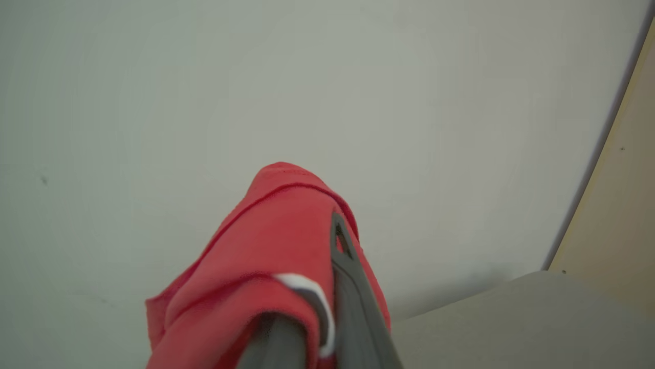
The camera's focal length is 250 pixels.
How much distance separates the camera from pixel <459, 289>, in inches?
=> About 22.1in.
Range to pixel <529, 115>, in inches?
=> 17.7in, roughly.
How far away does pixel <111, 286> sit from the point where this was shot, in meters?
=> It's about 0.315m away.
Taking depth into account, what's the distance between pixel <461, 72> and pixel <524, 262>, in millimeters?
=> Close to 521mm.
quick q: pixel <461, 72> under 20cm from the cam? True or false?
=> false
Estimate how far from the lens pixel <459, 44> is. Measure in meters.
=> Depth: 0.355m.
